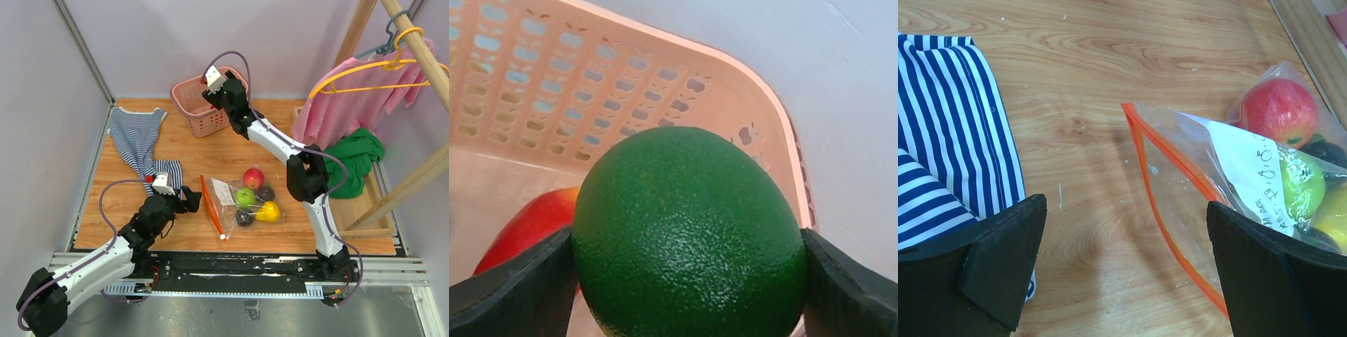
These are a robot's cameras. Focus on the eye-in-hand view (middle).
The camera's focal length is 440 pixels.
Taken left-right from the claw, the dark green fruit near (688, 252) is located 2 millimeters right.
